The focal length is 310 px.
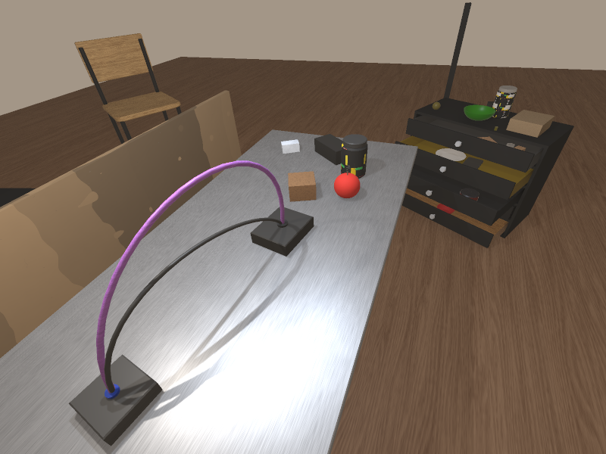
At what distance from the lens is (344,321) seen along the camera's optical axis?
0.560 m

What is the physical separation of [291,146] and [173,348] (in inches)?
30.07

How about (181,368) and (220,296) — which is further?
(220,296)

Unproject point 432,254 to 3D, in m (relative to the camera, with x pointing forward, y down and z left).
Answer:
(1.537, 0.138, -0.646)

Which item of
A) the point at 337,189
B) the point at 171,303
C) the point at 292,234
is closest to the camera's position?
the point at 171,303

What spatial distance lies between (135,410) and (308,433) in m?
0.251

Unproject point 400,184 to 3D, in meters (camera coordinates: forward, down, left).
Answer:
(0.906, -0.125, -0.285)

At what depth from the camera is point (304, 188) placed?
0.840m

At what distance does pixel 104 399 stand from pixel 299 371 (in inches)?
11.36

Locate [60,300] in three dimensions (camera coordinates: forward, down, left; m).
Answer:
(0.804, 0.192, 0.630)

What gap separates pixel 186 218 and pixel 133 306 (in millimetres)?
431

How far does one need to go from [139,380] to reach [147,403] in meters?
0.035

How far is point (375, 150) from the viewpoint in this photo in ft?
3.557

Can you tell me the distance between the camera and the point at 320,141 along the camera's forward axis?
1.050 metres

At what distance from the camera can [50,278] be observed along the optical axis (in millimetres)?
768

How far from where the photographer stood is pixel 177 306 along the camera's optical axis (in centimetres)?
60.6

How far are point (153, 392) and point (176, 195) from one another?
0.980 feet

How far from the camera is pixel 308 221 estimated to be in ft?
2.429

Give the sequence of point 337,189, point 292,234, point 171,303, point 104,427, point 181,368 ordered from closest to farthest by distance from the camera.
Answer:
point 104,427
point 181,368
point 171,303
point 292,234
point 337,189

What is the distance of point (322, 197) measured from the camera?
0.875 meters

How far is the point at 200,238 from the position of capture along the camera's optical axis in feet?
2.501

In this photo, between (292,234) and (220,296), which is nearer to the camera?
(220,296)

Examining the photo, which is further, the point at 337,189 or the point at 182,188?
the point at 337,189
